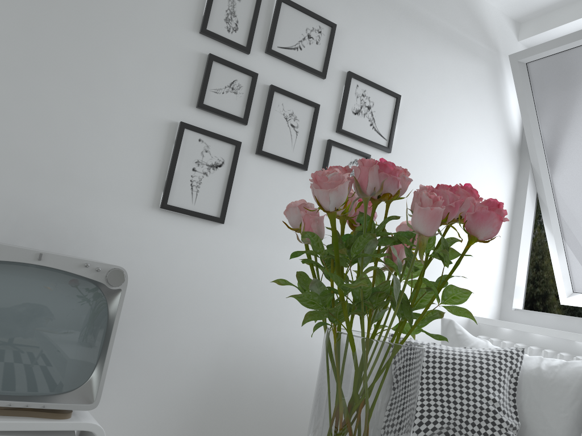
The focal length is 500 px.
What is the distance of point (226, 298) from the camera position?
5.91 ft

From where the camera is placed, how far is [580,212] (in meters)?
2.48

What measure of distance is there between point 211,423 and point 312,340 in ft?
1.59

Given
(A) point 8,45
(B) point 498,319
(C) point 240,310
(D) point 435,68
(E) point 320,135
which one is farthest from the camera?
(B) point 498,319

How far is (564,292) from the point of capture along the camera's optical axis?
2.65 m

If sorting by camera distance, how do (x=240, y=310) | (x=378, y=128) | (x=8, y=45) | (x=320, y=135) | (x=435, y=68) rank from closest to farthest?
(x=8, y=45)
(x=240, y=310)
(x=320, y=135)
(x=378, y=128)
(x=435, y=68)

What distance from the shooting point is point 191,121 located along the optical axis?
175 centimetres

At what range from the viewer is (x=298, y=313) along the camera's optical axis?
195 cm

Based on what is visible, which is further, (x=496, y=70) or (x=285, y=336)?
(x=496, y=70)

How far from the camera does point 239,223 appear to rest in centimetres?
184

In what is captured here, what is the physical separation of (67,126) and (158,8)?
514mm

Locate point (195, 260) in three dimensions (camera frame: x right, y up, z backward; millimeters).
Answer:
(-332, -149, -1747)

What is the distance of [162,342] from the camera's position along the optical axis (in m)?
1.68

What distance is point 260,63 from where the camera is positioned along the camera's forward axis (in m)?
1.90

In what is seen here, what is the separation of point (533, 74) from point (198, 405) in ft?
7.10

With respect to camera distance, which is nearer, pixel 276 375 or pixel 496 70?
pixel 276 375

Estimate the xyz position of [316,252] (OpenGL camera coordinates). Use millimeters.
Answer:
(39, -53, -781)

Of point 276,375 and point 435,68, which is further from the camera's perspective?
point 435,68

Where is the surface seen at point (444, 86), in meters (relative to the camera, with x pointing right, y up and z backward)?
(0.73, 0.62, -2.39)

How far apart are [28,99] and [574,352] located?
220cm

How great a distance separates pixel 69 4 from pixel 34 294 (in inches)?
37.0

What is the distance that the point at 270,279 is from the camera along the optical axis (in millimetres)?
1892

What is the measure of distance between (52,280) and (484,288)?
2.01m
